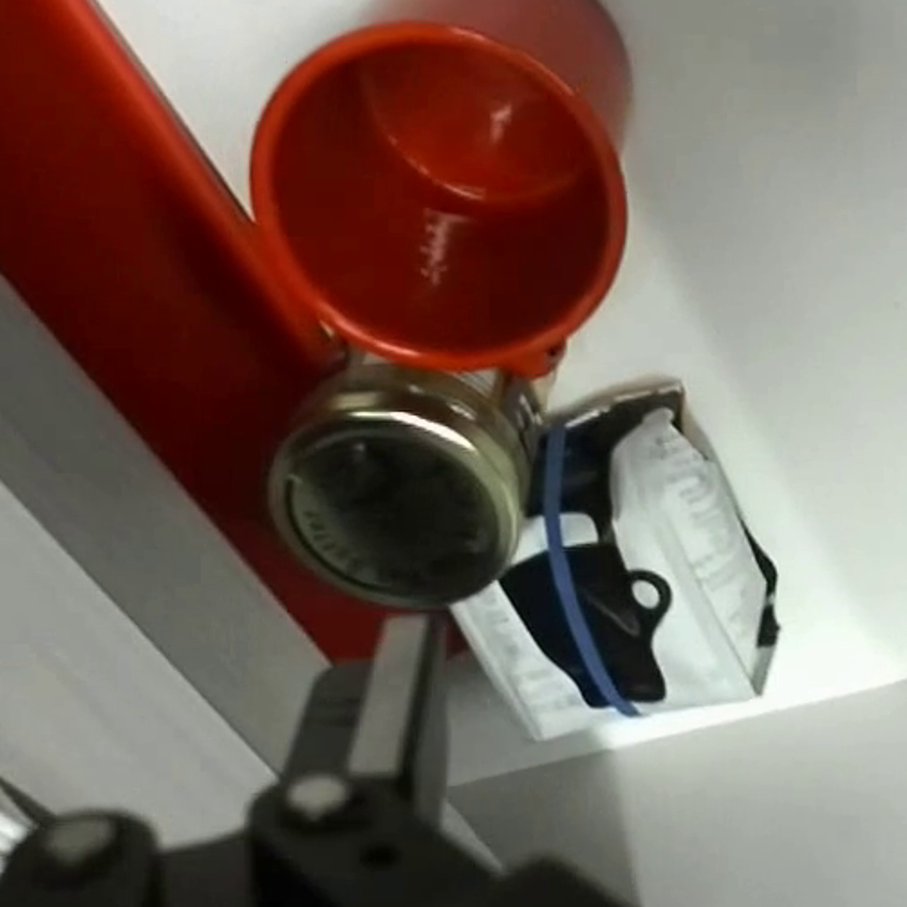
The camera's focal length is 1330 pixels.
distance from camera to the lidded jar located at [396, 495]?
37.0 centimeters

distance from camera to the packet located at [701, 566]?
41.6 centimeters

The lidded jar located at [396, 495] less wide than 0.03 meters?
nope

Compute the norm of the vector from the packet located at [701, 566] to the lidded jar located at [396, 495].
10.4 centimeters

